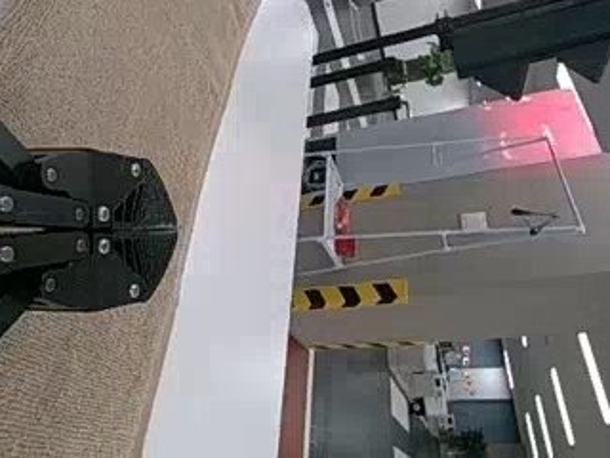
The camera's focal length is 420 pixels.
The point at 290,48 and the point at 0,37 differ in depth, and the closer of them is the point at 0,37.
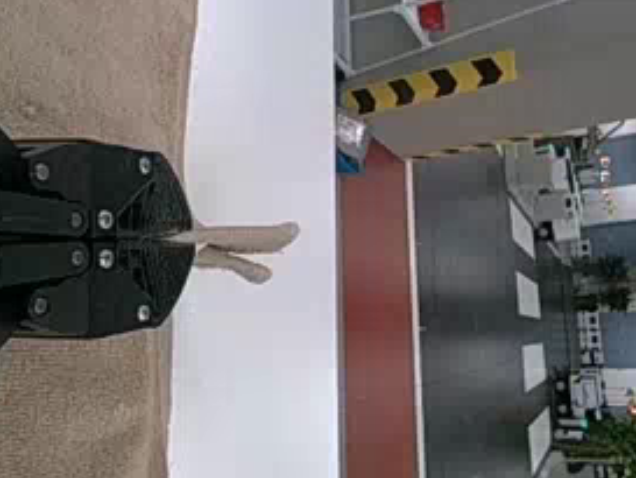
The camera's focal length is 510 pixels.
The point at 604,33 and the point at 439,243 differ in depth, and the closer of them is the point at 604,33.
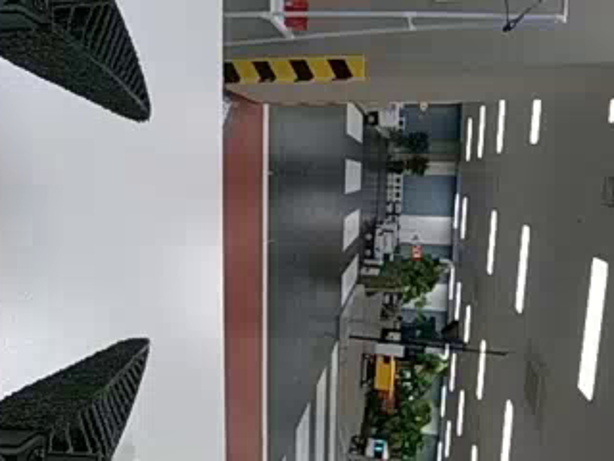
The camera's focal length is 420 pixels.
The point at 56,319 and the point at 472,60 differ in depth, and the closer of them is the point at 56,319.
